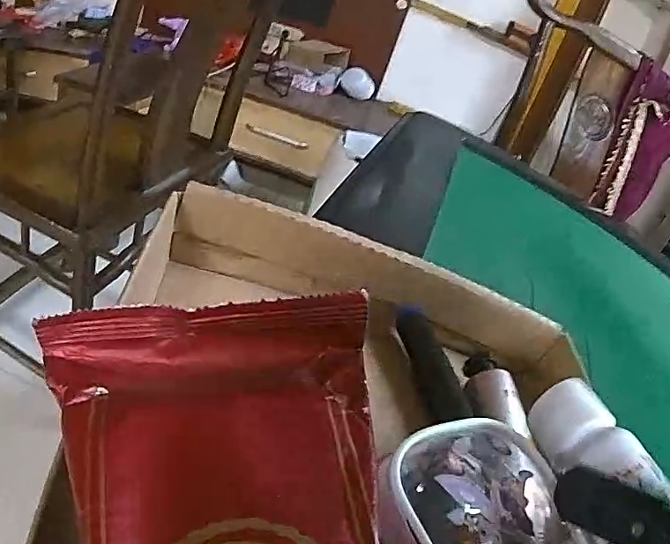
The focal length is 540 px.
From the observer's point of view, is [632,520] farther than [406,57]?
No

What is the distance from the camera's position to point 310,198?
1769 millimetres

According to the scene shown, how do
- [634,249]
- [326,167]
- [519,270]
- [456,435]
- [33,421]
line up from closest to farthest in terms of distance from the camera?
[456,435] → [519,270] → [634,249] → [33,421] → [326,167]

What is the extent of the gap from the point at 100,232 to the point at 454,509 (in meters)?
0.720

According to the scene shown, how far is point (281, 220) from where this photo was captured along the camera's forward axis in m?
0.233

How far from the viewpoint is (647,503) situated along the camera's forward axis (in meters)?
0.130

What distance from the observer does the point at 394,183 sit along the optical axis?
44.2 centimetres

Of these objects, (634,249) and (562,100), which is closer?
(634,249)

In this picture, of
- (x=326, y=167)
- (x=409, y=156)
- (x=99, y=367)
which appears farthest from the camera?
(x=326, y=167)

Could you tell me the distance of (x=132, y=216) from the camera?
80.5cm

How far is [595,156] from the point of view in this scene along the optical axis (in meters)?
1.101

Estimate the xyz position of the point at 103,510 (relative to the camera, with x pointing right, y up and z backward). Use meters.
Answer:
(-0.043, -0.043, -0.086)

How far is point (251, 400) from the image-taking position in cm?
11.4

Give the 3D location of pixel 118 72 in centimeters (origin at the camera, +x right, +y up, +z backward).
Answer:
(-24.5, 25.6, -59.5)

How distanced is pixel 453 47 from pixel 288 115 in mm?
753

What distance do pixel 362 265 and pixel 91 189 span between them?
574 mm

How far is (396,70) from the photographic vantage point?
2.127 m

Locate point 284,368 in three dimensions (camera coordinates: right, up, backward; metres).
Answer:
(-0.012, -0.023, -0.128)

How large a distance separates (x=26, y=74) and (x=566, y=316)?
7.330 feet

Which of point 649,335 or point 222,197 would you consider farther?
point 649,335

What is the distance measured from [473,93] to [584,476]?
2170 millimetres

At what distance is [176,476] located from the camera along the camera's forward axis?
0.095 m

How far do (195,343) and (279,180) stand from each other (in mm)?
1939
